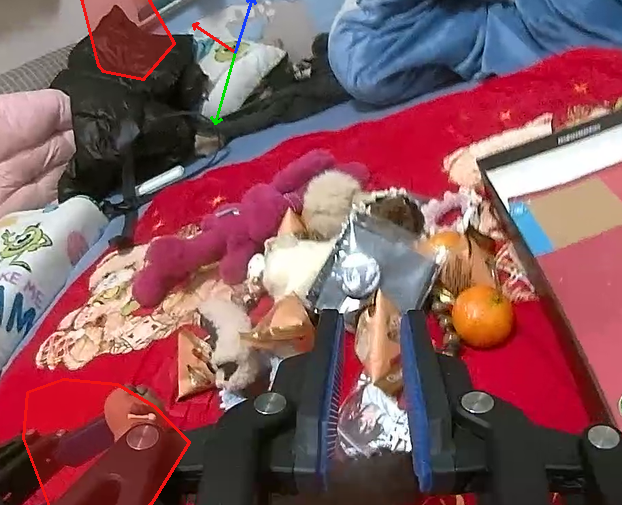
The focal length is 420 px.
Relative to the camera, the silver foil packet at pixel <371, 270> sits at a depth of 0.279 metres.
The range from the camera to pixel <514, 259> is 0.273 metres.
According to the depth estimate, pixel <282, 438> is 0.078 metres from the camera.
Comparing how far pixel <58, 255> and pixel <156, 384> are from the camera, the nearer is pixel <156, 384>.
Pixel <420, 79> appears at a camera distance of 0.723 metres.
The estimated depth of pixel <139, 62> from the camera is 1.118 metres.
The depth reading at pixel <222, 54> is 1.190 metres.
